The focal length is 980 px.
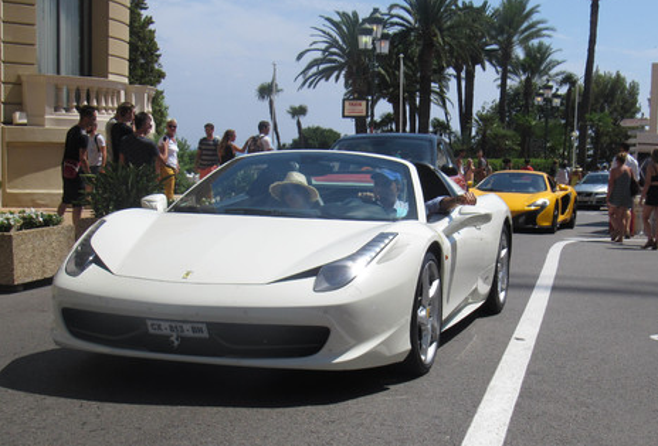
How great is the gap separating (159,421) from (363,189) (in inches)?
89.0

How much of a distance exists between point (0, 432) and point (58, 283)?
3.66 ft

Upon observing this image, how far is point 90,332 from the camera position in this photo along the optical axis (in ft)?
17.1

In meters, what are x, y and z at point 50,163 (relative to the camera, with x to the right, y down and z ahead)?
(-5.50, -1.17, 19.53)

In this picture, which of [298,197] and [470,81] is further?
[470,81]

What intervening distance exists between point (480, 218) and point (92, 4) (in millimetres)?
16403

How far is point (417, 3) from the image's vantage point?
47122 millimetres

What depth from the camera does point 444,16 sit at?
4726 centimetres

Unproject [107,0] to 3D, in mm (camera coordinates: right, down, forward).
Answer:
(-4765, -4783, 21277)

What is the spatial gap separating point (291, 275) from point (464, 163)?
21848mm

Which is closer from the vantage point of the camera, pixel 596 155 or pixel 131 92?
pixel 131 92

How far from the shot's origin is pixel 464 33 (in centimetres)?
4847

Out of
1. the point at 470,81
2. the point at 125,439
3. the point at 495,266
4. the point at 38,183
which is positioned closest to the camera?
the point at 125,439

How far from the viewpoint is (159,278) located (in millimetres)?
5087

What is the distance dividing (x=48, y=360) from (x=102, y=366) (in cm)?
44

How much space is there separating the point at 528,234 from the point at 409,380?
13.3 meters

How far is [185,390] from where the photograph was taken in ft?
17.0

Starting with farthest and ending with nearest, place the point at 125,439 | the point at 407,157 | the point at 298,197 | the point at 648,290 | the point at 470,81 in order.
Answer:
1. the point at 470,81
2. the point at 407,157
3. the point at 648,290
4. the point at 298,197
5. the point at 125,439

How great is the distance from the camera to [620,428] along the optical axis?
468 cm

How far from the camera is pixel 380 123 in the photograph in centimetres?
7800

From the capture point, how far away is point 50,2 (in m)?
20.6

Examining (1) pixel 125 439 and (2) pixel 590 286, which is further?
(2) pixel 590 286

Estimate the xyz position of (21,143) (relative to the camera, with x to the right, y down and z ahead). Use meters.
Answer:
(-5.98, -1.55, 19.30)
